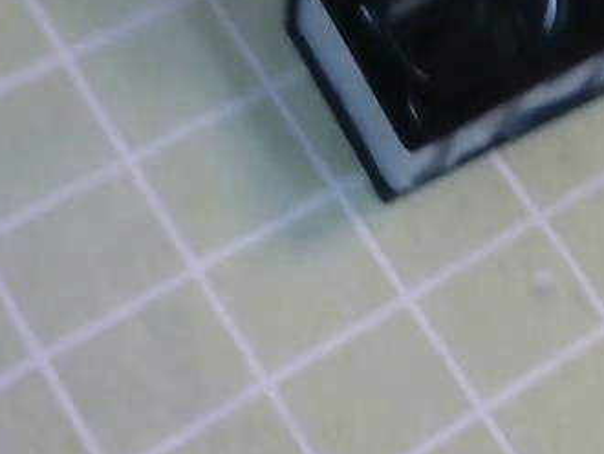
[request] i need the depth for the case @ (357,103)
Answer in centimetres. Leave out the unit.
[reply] 32.4
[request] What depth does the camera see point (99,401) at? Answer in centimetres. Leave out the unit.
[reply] 31.7
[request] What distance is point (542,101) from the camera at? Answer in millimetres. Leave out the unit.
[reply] 321
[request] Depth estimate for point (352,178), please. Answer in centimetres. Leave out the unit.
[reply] 33.8
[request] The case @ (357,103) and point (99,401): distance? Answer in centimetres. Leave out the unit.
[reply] 11.2
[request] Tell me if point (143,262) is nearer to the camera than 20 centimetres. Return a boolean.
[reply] False
